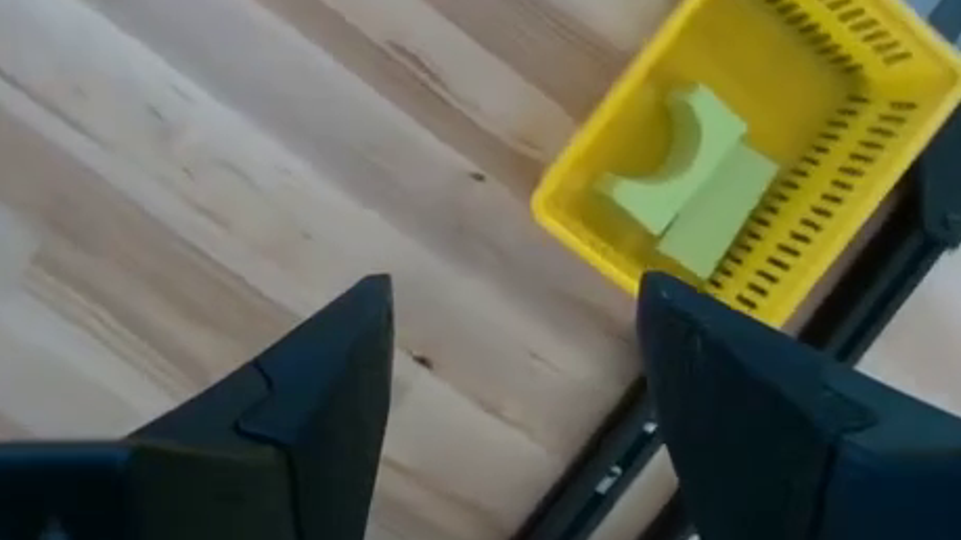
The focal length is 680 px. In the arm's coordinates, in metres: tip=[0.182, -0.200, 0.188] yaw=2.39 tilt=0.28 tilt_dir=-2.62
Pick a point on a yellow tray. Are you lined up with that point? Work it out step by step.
Yellow tray: pixel (792, 34)
Spot straight below the gripper: (444, 187)
Gap right in the picture ≈ 0.161 m
Gap up in the picture ≈ 0.071 m
Picture right, in the arm's axes = (cos(yaw), sin(yaw)) = (cos(2.39), sin(2.39)) = (-0.731, 0.683)
Picture up, in the arm's axes = (-sin(yaw), cos(yaw)) = (-0.683, -0.731)
Move = gap right * picture right + gap up * picture up = 0.161 * (-0.731, 0.683) + 0.071 * (-0.683, -0.731) = (-0.166, 0.058) m
Target = tip + move = (0.182, -0.200) + (-0.166, 0.058) = (0.016, -0.142) m
Distance to move = sqrt((-0.166)^2 + 0.058^2) = 0.176 m
Lined up (within 0.02 m)? 0.176 >= 0.02, so no
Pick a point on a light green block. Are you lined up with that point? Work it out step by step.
Light green block: pixel (712, 216)
Spot straight below the gripper: (444, 187)
Gap right in the picture ≈ 0.121 m
Gap up in the picture ≈ -0.013 m
Picture right, in the arm's axes = (cos(yaw), sin(yaw)) = (cos(2.39), sin(2.39)) = (-0.731, 0.683)
Picture up, in the arm's axes = (-sin(yaw), cos(yaw)) = (-0.683, -0.731)
Move = gap right * picture right + gap up * picture up = 0.121 * (-0.731, 0.683) + (-0.013) * (-0.683, -0.731) = (-0.080, 0.092) m
Target = tip + move = (0.182, -0.200) + (-0.080, 0.092) = (0.102, -0.108) m
Distance to move = sqrt((-0.080)^2 + 0.092^2) = 0.122 m
Lined up (within 0.02 m)? 0.122 >= 0.02, so no
